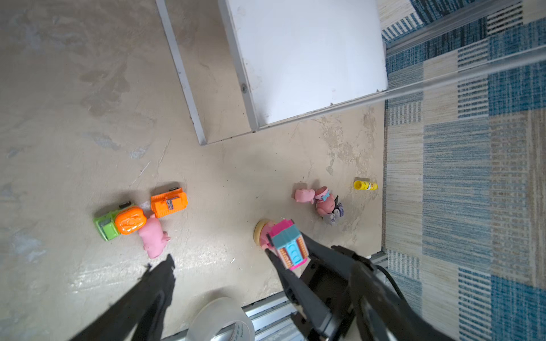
Query: Determine whether point 470,183 or the orange car at 168,202 is closer to the camera.
Result: orange car at 168,202
Query: Determine whether point 127,86 or point 257,20 is closer to the camera.
Result: point 257,20
Query: Depth reading at the pink pig at 153,236 in millimetres? Just the number.
Result: 243
Query: Depth reading at point 53,76 in millimetres? Just the number.
Result: 213
